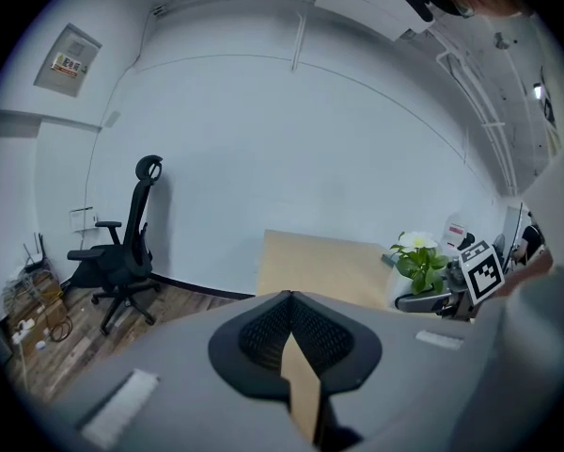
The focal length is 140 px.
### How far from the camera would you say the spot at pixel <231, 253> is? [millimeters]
1096 mm

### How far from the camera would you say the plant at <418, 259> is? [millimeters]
176 mm

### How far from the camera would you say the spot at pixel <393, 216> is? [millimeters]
1090 mm

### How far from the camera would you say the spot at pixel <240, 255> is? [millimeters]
1103 mm

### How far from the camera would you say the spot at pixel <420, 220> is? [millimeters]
1130 mm

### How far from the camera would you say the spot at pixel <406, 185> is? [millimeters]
1023 mm

